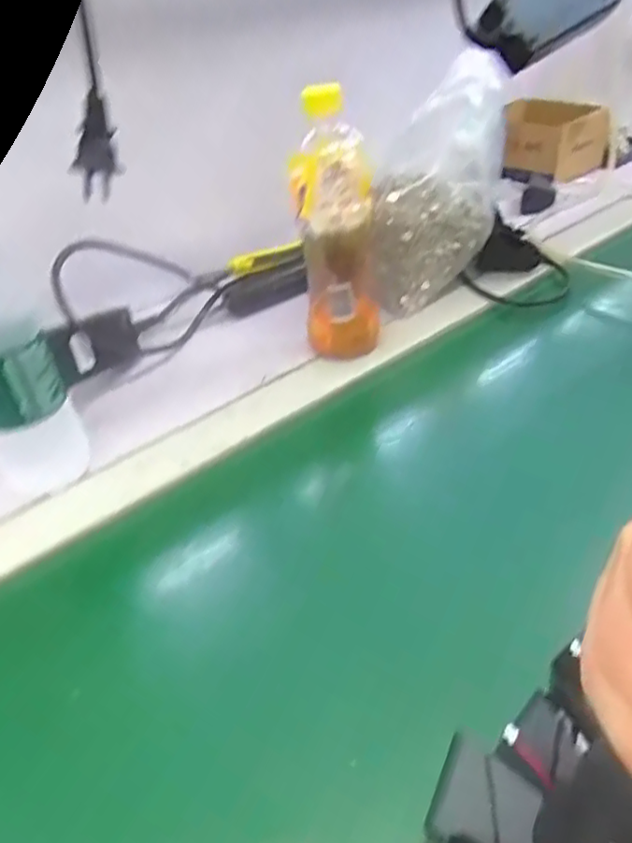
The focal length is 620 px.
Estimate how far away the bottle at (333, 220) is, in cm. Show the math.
Opposite edges: (325, 83), (339, 359)
Physical size ≈ 23.3 cm
Size in the image = sqrt((339 - 325)^2 + (359 - 83)^2) = 276 px
Depth = focal length * physical size / size in the image = 620 * 23.3 / 276 = 52.3 cm
